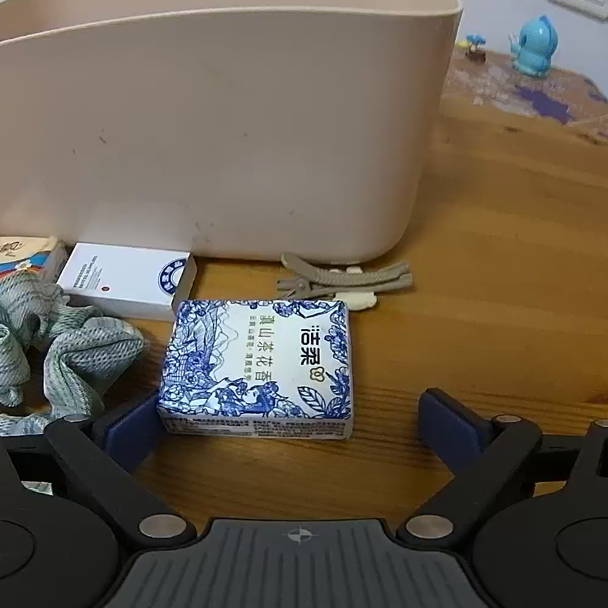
How is the beige hair clips positioned relative to the camera? Give its x, y, z in m, where the axes are x right, y up, z backward.

[0.017, 0.004, -0.193]

Using a camera-centered coordinate system with x right, y up, z backward, where is the green checked scrunchie, in m?

[-0.101, -0.020, -0.146]

in camera coordinates (x right, y up, z backward), what is the position of the blue-and-white tissue pack? use m.

[-0.015, -0.026, -0.147]

